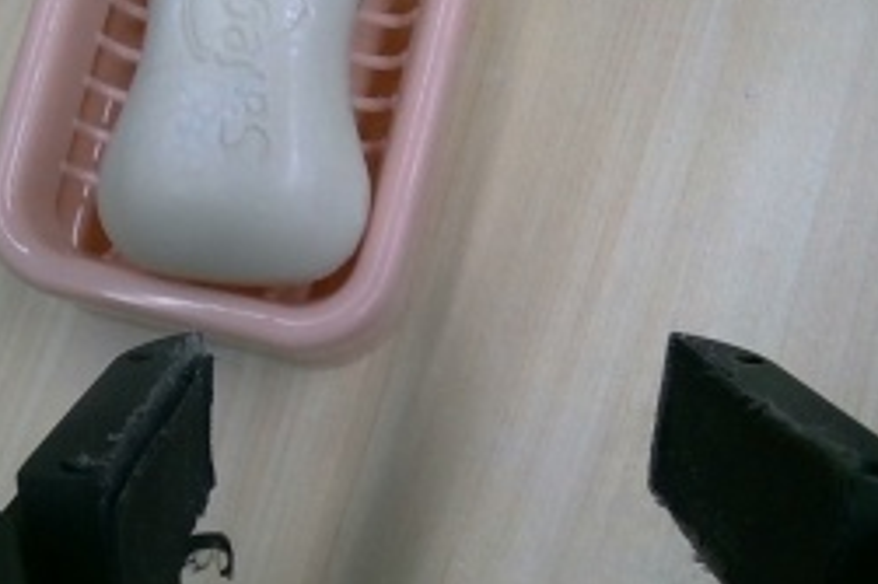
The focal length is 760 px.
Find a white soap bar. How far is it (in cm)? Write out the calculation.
Position in the image: (236, 187)
Edge pixels: (131, 88), (351, 105)
Apparent span = √((351 − 131)² + (105 − 88)²) = 221 px
Real span ≈ 3.9 cm
Depth = focal length × real span ÷ apparent span = 760 × 3.9 ÷ 221 = 13.4 cm
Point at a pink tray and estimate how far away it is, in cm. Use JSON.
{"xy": [313, 323], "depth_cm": 14.4}
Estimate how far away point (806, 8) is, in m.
0.177
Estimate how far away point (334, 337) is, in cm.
14.6
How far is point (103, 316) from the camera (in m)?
0.178
